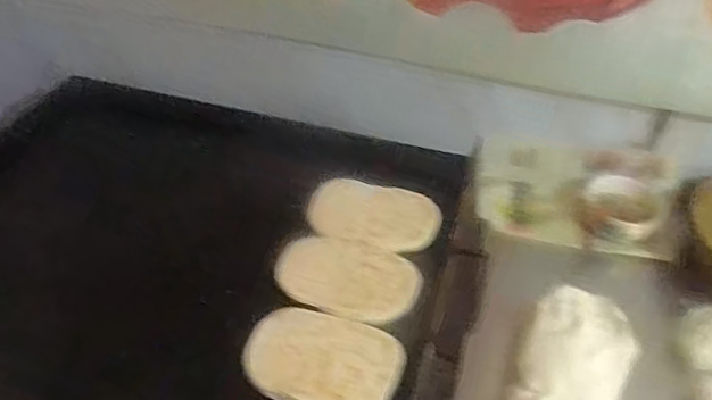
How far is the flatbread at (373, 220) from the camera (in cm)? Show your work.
Endpoints: (309, 199), (439, 230)
Real size ~ 17.2 cm
Apparent size = sqrt((439 - 309)**2 + (230 - 199)**2) = 134 px
Focal length ~ 640 px
Depth = focal length * real size / apparent size = 640 * 17.2 / 134 = 82.1 cm
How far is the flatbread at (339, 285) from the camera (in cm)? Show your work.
Endpoints: (275, 259), (418, 299)
Real size ~ 17.2 cm
Apparent size = sqrt((418 - 275)**2 + (299 - 259)**2) = 148 px
Depth = focal length * real size / apparent size = 640 * 17.2 / 148 = 74.4 cm
